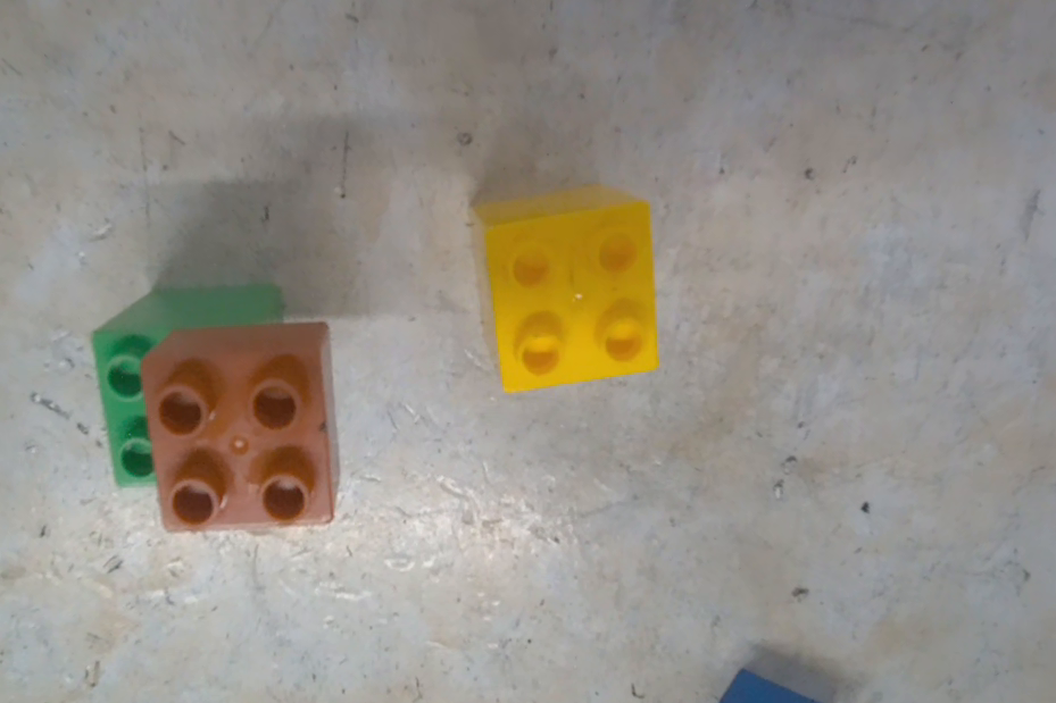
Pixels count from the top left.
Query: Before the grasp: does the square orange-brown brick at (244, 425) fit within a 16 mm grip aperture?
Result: No
